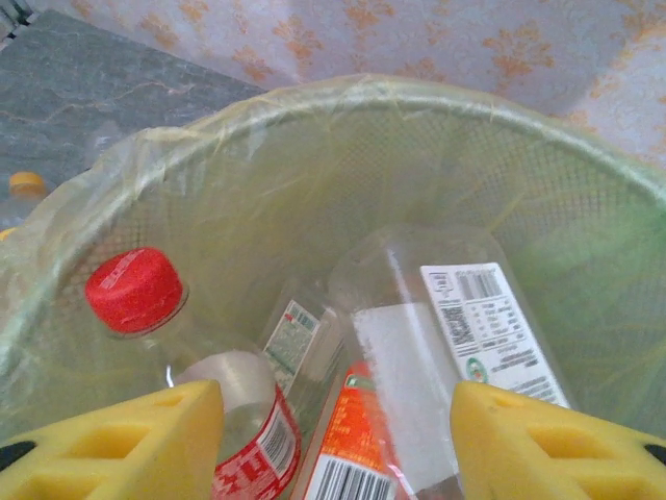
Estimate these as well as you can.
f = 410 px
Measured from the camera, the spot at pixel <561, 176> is 6.5 inches away.
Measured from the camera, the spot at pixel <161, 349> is 6.0 inches away.
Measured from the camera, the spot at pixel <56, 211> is 5.5 inches away.
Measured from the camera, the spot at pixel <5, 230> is 15.5 inches away.
